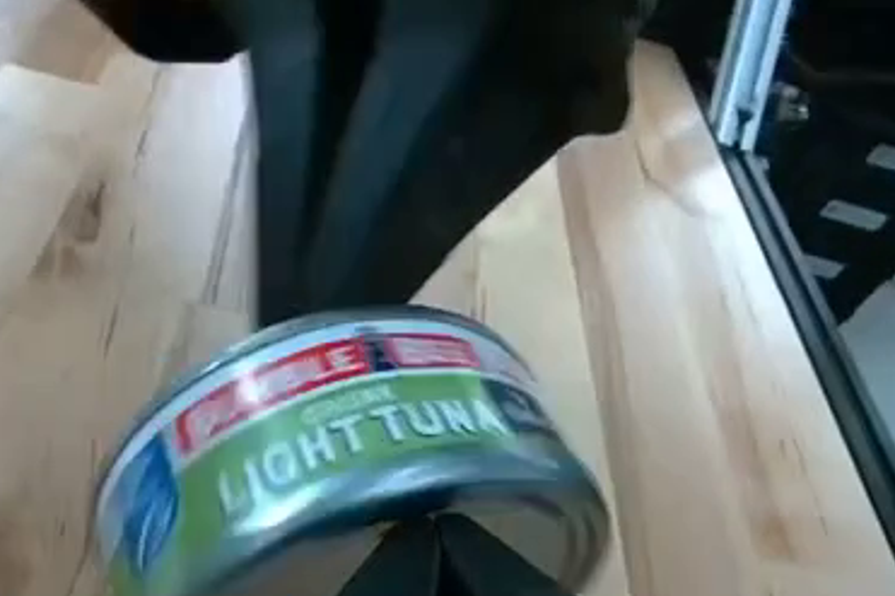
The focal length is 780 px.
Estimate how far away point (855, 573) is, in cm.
23.1
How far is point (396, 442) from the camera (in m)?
0.104
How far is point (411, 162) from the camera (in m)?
0.117
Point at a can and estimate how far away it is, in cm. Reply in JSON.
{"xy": [360, 421], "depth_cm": 10.5}
